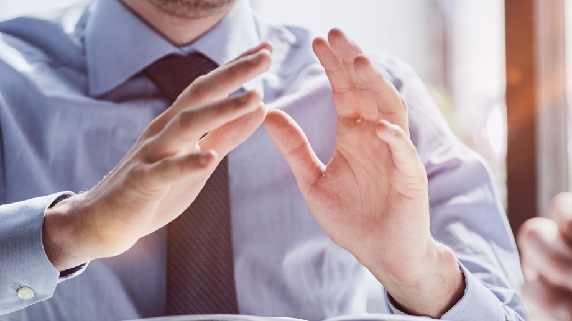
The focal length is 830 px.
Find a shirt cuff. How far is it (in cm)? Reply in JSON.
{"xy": [7, 255], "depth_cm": 55.7}
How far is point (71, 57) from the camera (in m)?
0.775
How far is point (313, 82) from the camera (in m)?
0.797
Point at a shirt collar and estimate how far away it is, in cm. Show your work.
Pixel: (148, 46)
Edges: (87, 47), (255, 30)
Span in the image = √((255 − 87)² + (47 − 30)²) = 169 px
Actual span ≈ 15.8 cm
Depth = focal length × actual span ÷ span in the image = 830 × 15.8 ÷ 169 = 77.6 cm
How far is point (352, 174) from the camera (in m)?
0.592
